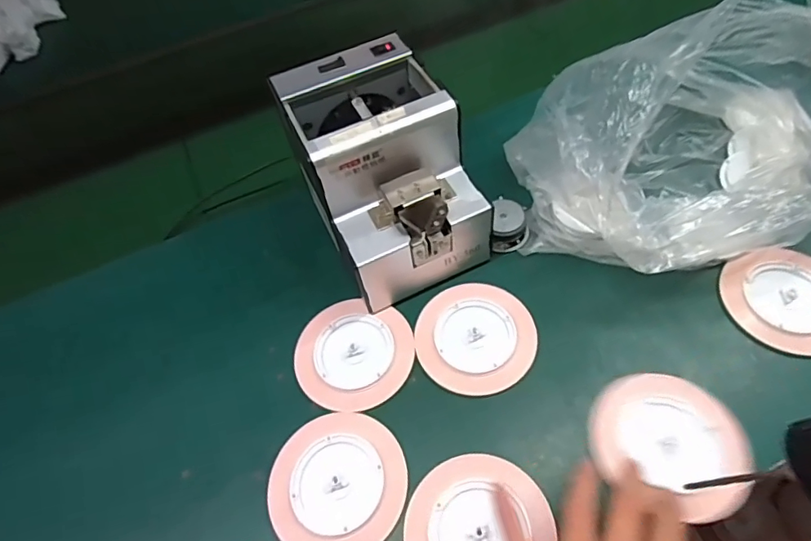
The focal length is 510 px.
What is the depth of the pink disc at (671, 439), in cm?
37.0
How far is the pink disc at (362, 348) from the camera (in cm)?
43.5
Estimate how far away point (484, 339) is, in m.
0.431
